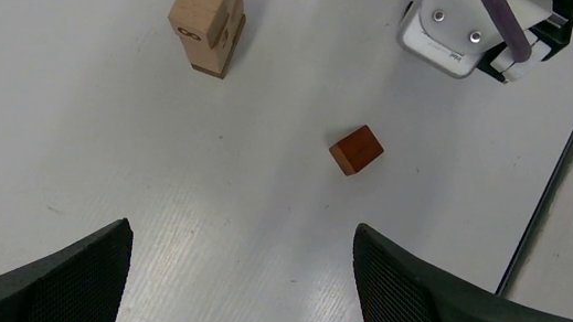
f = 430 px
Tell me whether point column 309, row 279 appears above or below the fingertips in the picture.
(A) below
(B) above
A
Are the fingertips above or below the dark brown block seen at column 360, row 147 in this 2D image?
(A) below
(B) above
A
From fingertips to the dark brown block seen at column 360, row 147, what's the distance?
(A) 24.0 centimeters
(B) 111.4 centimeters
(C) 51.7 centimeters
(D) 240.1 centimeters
A
